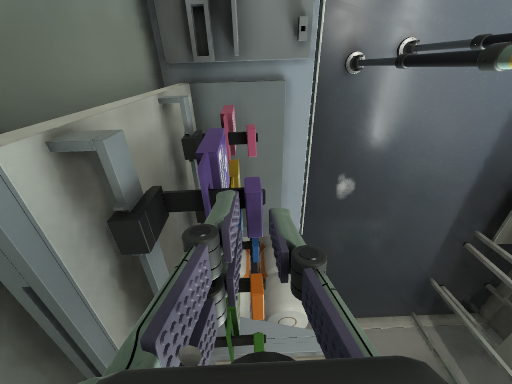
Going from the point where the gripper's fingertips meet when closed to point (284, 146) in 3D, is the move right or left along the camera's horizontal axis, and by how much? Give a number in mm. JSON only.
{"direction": "right", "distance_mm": 62}

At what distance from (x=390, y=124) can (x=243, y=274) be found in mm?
1201

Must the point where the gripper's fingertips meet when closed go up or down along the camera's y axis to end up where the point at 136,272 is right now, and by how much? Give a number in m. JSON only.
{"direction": "down", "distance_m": 0.049}

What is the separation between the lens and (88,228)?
0.486ft

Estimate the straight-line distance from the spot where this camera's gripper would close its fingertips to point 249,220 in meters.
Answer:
0.029

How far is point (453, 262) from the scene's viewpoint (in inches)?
72.56

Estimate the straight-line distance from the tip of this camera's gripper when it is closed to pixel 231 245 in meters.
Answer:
0.032

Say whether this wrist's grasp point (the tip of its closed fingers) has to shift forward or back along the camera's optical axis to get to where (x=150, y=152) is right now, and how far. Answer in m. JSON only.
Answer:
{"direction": "forward", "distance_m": 0.112}

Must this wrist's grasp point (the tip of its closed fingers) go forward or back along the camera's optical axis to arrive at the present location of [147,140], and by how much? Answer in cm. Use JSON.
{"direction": "forward", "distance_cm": 10.6}

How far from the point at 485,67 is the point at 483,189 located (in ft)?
4.817

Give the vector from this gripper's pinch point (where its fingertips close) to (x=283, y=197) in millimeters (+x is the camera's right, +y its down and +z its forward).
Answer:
(67, -12, 415)

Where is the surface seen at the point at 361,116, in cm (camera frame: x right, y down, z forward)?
(58.3, -41.7, 123.8)

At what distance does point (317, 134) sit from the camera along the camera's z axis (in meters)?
1.281

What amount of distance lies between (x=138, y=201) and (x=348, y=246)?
1804 millimetres

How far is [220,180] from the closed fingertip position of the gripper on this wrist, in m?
0.079

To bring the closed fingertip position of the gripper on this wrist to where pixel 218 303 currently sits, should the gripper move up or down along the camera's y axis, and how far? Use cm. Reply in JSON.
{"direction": "down", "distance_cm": 2.3}

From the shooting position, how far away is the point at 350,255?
5.807 ft

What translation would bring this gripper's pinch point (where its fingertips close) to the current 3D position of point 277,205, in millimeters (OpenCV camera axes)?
(53, 8, 418)

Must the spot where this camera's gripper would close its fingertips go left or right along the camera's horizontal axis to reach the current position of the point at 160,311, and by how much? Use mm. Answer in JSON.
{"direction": "left", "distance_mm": 23}

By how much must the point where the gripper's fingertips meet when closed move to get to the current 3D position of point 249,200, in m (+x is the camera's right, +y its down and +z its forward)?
(-0.004, -0.020, 0.020)
